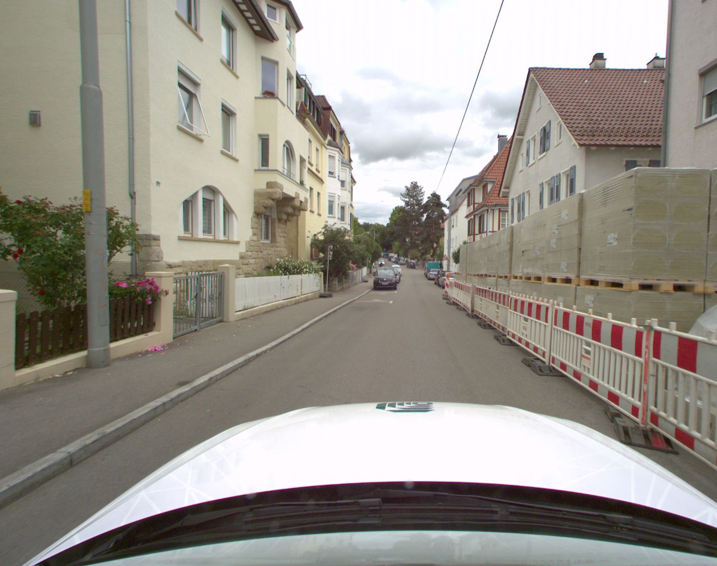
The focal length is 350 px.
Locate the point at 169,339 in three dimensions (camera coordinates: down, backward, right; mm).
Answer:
(1061, -7215, -3554)

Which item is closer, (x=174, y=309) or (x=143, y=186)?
(x=174, y=309)

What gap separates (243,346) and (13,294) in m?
3.25

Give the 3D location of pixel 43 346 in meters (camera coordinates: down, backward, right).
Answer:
(0.86, -5.47, -4.33)

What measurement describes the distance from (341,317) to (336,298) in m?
6.70

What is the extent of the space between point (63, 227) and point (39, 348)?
2.60 metres

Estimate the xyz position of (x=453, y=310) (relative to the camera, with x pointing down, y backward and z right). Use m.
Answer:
(1.05, -13.07, 3.72)

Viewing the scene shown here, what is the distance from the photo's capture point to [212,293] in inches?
363

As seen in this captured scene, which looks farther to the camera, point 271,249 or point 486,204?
point 486,204

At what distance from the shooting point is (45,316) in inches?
199

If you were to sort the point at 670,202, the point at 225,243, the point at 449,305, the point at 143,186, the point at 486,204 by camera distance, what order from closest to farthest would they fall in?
1. the point at 670,202
2. the point at 143,186
3. the point at 225,243
4. the point at 449,305
5. the point at 486,204

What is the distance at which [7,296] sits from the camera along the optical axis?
4485 mm

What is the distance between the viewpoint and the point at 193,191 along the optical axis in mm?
11299

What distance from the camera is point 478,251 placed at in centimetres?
1210

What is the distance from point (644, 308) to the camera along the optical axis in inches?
139

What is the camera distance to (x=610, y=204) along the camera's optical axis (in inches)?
154

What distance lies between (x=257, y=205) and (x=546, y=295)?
12.8 metres

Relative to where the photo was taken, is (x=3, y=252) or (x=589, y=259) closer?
(x=589, y=259)

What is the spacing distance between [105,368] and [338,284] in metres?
18.2

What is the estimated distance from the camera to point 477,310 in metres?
11.0

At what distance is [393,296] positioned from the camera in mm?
20107

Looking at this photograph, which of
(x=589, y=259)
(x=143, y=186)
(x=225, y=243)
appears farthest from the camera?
(x=225, y=243)

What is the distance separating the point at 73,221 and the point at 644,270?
347 inches
